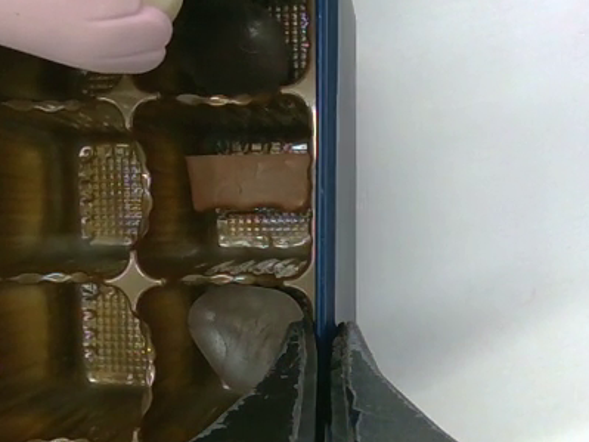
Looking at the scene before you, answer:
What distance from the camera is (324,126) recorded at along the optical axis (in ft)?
0.44

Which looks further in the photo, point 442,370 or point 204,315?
point 442,370

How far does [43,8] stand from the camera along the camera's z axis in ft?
0.38

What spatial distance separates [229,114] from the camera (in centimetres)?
17.4

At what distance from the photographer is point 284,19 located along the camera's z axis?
17.9 cm

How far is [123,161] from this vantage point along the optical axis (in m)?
0.20

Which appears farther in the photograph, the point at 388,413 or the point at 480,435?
the point at 480,435

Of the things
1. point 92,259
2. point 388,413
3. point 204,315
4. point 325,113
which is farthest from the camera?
point 92,259

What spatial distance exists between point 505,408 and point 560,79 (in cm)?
14.5

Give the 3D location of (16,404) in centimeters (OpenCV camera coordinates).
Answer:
(-8.0, 5.3, 18.5)

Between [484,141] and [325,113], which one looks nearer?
[325,113]

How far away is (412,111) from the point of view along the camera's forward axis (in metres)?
0.26

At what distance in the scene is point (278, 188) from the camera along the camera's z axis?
0.17 meters

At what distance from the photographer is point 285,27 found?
0.18 meters

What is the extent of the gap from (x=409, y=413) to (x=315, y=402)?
0.02m

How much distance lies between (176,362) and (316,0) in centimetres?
10.2

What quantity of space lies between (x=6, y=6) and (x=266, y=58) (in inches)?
2.92

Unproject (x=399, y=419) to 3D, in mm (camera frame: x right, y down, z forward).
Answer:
(14, 27, 85)

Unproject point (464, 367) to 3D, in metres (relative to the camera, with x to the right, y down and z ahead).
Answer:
(0.073, 0.063, 0.266)

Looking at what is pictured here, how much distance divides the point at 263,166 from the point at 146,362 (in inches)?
2.77

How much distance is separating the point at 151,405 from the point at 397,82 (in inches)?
6.18

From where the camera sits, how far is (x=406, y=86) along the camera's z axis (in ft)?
0.85

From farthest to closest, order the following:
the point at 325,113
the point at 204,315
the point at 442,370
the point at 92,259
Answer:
the point at 442,370 → the point at 92,259 → the point at 204,315 → the point at 325,113
